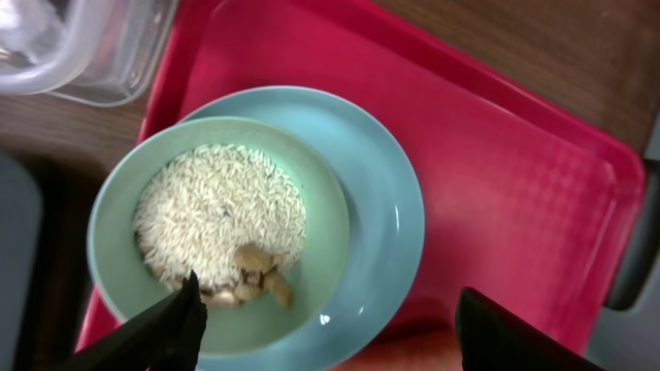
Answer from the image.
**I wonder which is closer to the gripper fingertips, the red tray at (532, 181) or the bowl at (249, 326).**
bowl

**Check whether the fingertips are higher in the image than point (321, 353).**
yes

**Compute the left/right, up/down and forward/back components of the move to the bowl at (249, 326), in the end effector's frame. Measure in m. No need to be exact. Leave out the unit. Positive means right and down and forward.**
-0.04, 0.07, 0.06

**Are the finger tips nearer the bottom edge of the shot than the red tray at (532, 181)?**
yes

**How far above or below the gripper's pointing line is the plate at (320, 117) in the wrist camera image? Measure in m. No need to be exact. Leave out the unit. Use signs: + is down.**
-0.02

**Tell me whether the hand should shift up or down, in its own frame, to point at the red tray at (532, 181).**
down

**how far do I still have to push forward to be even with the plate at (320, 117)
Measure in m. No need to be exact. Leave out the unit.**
0.13

